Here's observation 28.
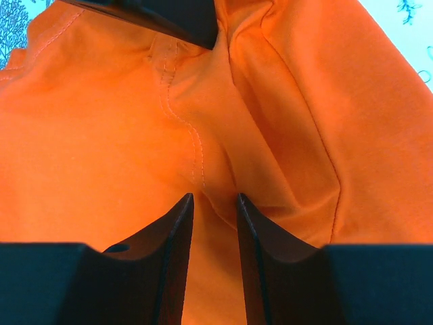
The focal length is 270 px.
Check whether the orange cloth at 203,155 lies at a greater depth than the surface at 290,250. Yes
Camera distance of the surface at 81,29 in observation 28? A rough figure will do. The depth is 0.16m.
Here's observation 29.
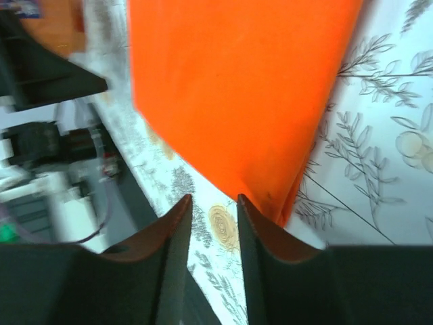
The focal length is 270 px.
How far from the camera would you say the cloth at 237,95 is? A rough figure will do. About 0.16m.
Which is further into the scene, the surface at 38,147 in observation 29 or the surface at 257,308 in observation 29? Farther: the surface at 38,147 in observation 29
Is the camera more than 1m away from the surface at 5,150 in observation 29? No
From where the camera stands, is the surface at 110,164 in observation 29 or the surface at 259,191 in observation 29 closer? I'd say the surface at 259,191 in observation 29.
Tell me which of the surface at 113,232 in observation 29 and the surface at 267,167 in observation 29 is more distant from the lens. The surface at 113,232 in observation 29 sits farther back.
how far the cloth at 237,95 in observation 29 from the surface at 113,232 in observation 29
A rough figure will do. Just about 0.61m.
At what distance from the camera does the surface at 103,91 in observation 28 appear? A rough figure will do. That's 0.18m.
